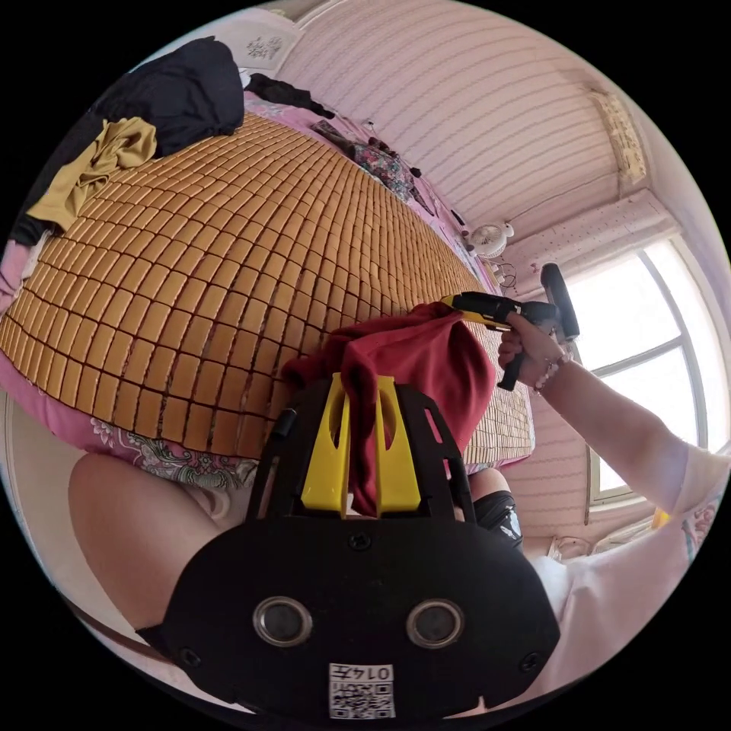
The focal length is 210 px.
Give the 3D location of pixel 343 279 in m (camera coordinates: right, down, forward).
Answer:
(-0.038, -0.147, 0.322)

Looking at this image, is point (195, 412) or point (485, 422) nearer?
point (195, 412)

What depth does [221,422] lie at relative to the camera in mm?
167

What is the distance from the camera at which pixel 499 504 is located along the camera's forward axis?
39.7cm

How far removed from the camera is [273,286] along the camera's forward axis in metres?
0.238

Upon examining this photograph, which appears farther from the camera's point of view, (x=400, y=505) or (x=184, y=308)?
(x=184, y=308)

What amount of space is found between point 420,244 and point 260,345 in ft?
2.030

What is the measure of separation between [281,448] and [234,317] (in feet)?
0.611

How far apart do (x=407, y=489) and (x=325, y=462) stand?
0.099ft

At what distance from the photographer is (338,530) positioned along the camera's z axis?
48 millimetres

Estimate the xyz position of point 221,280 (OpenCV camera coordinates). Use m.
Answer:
(-0.166, -0.104, 0.196)

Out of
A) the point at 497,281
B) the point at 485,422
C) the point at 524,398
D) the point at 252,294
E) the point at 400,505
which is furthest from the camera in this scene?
the point at 497,281

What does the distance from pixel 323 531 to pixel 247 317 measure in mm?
223

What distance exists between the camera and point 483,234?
1.067 m

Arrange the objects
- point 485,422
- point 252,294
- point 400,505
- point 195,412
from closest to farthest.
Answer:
point 400,505, point 195,412, point 252,294, point 485,422

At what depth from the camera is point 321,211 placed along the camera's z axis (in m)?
0.342

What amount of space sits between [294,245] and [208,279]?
0.140 meters

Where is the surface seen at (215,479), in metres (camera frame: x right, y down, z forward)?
(-0.157, 0.111, 0.172)

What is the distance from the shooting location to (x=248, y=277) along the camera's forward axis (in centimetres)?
21.9

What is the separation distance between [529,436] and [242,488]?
1283mm

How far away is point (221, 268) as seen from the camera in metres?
0.199

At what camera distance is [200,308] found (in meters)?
0.177

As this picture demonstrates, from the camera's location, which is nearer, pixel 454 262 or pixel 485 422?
pixel 485 422
